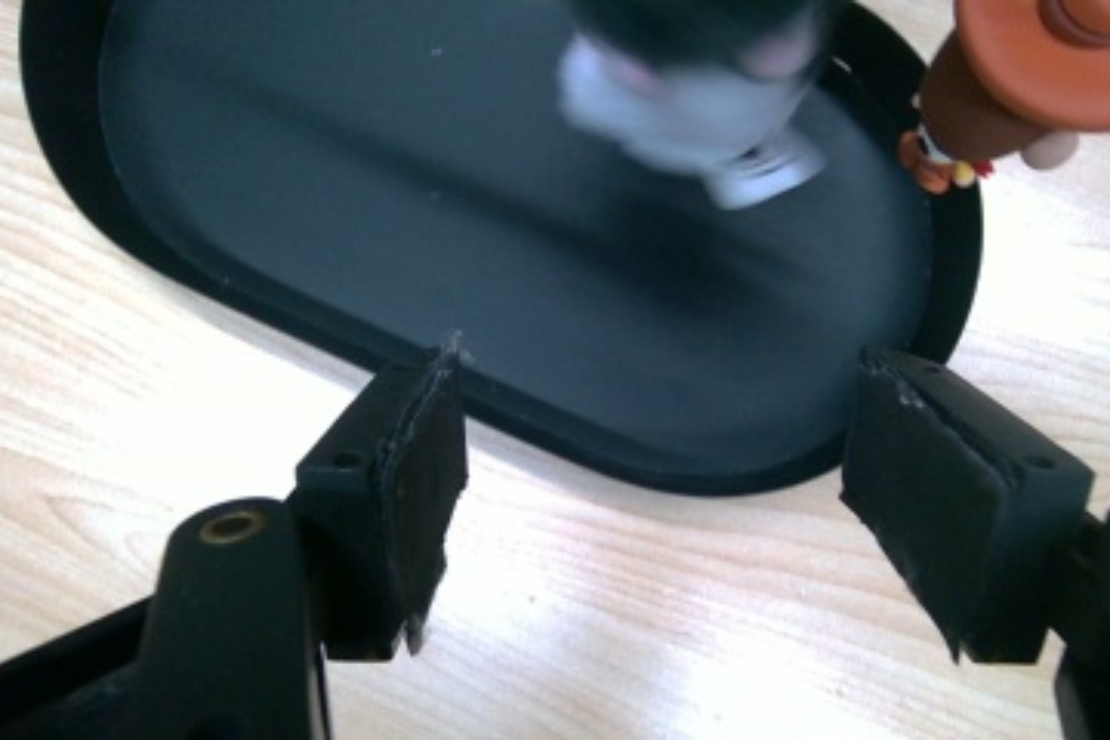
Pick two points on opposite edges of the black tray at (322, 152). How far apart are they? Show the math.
Actual size ≈ 26.8 cm
Edge pixels: (108, 236), (977, 253)
Size in the image = sqrt((977 - 108)^2 + (253 - 236)^2) = 869 px
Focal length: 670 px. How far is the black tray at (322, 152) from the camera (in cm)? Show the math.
Distance from the camera = focal length * actual size / size in the image = 670 * 26.8 / 869 = 20.7 cm
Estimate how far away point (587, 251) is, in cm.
22.1
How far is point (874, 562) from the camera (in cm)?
21.7
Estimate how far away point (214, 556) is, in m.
0.063
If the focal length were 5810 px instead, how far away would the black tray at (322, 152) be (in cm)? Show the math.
Distance from the camera = focal length * actual size / size in the image = 5810 * 26.8 / 869 = 179.2 cm
